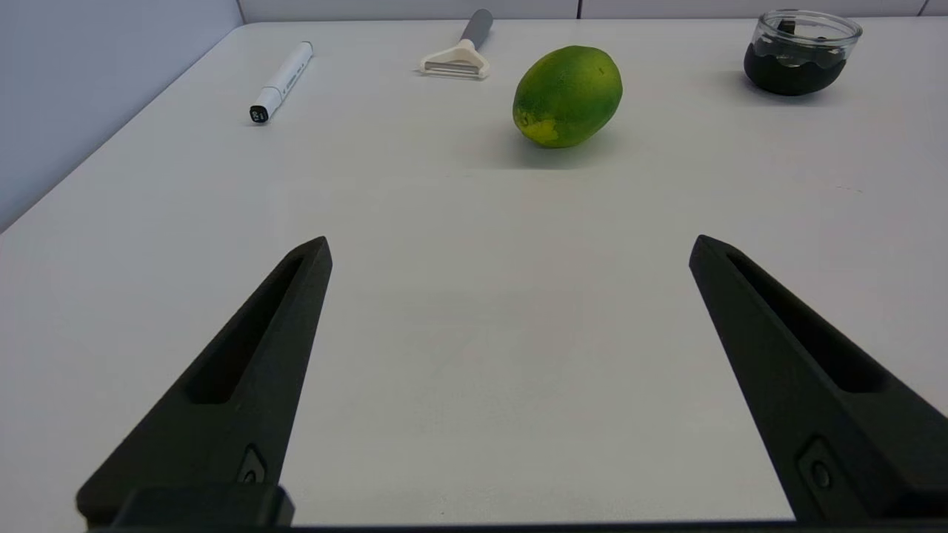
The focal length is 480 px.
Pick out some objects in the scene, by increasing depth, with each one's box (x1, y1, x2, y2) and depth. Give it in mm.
1. glass jar: [744, 10, 863, 95]; 381 mm
2. white marker: [250, 41, 313, 123]; 401 mm
3. white peeler: [420, 9, 493, 78]; 453 mm

